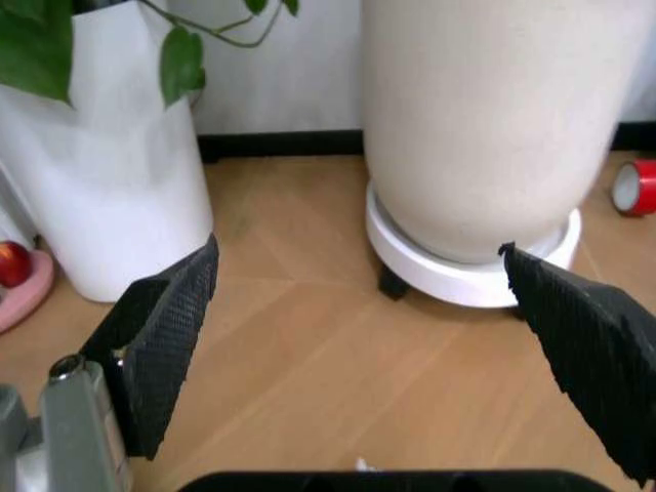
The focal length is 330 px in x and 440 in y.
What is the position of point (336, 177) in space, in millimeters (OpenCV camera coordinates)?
(35, -155, 957)

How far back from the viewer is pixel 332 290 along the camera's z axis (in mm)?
685

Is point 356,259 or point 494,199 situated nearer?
point 494,199

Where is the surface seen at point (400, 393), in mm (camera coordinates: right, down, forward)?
(122, 172, 535)

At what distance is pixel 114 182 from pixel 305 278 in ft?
1.260

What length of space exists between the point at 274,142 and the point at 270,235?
329mm

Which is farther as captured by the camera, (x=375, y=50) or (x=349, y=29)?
(x=349, y=29)

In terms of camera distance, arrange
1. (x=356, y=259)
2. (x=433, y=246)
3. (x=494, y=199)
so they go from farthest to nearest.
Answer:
(x=356, y=259) > (x=433, y=246) > (x=494, y=199)

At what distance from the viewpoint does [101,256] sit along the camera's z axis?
0.653 metres

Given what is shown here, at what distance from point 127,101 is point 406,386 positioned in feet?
1.929

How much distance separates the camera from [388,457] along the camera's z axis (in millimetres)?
476

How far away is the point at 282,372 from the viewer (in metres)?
0.578

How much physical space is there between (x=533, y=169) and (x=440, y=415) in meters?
0.294

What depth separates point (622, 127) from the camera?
2.907ft

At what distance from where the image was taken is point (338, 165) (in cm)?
99.5

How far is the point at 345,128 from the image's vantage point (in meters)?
1.007

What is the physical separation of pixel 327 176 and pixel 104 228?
0.558m

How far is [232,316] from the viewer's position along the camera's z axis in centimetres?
66.9

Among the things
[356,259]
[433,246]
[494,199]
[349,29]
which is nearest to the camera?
[494,199]

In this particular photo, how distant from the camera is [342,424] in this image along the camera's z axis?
0.512m

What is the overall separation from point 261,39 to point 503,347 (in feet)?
2.709

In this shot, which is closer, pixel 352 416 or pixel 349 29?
pixel 352 416

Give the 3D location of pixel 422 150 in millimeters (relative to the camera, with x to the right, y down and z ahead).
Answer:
(142, -108, 480)
